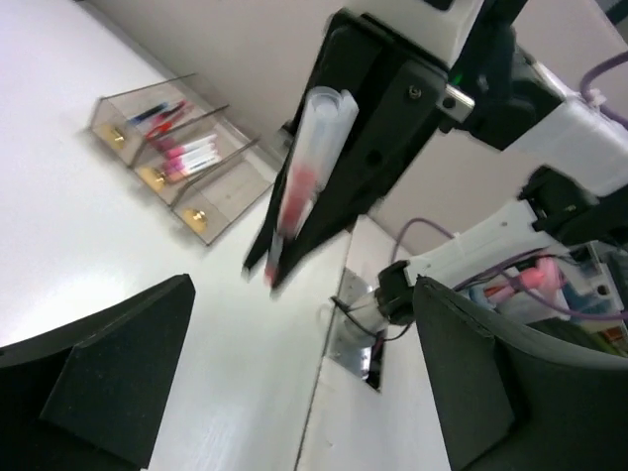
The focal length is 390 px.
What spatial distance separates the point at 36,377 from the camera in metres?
0.069

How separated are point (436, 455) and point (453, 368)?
2.207 ft

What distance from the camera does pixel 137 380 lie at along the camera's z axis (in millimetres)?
106

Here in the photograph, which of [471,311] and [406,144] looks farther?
[406,144]

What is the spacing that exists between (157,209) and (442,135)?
0.551m

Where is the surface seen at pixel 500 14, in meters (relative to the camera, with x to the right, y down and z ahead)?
(0.112, -0.133, 0.230)

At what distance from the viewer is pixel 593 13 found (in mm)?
582

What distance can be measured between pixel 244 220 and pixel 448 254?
33.3 centimetres

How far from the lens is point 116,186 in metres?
0.533

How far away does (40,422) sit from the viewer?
70 millimetres

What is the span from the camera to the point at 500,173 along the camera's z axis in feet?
2.591

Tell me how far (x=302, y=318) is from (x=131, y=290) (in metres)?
0.267

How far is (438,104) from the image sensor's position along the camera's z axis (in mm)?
183

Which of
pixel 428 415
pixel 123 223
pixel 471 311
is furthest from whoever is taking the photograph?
pixel 428 415

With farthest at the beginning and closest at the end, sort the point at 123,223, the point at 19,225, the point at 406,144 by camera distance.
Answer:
the point at 123,223 > the point at 19,225 > the point at 406,144

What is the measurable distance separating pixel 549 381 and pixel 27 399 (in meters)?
0.088

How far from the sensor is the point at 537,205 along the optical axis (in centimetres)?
47.1

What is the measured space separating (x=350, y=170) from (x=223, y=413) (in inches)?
15.55

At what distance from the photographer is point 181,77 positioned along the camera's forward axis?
74.9cm

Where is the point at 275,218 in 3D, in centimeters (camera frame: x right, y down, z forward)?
(-1.9, -0.8, 18.9)

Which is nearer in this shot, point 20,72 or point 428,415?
point 20,72

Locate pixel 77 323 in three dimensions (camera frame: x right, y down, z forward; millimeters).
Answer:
(-59, 22, 97)

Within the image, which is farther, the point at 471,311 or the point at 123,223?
the point at 123,223
